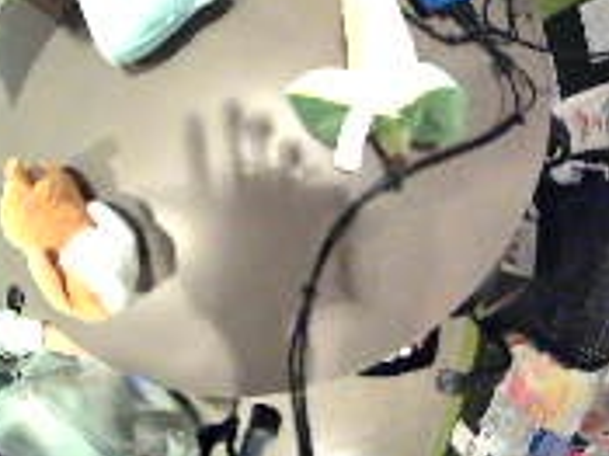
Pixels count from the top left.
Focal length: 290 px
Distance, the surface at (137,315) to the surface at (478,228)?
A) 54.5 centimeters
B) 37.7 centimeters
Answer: B) 37.7 centimeters
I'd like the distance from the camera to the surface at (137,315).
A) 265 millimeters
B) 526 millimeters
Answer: A) 265 millimeters
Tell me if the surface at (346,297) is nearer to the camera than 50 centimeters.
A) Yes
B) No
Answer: A) Yes
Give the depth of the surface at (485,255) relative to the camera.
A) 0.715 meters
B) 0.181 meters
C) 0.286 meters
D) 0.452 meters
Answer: C) 0.286 meters
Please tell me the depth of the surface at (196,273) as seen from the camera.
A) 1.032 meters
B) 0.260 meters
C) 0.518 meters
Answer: B) 0.260 meters
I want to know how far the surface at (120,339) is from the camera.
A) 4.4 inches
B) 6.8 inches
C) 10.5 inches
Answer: C) 10.5 inches
